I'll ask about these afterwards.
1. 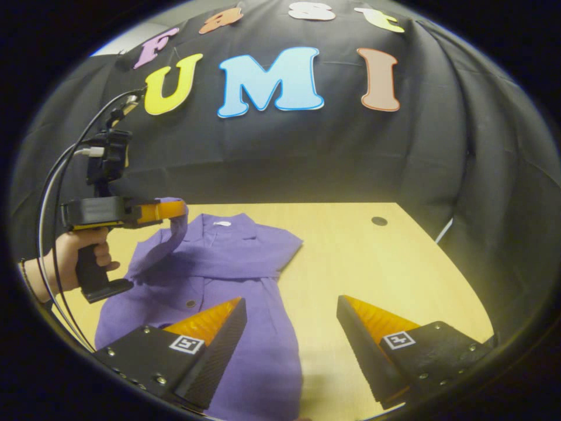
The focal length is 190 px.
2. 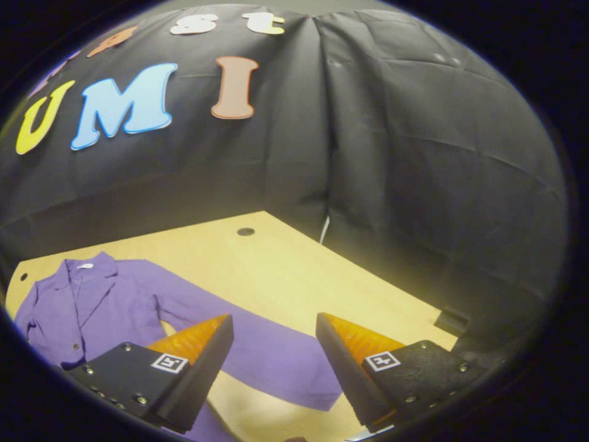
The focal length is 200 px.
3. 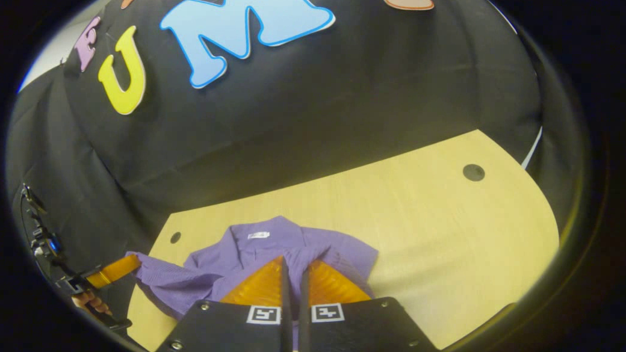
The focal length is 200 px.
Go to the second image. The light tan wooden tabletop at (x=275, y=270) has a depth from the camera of 15 in.
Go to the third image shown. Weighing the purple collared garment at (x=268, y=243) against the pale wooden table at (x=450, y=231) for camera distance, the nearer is the pale wooden table.
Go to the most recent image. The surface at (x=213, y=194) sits 22 in from the camera.
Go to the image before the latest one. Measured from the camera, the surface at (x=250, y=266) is 16 in away.
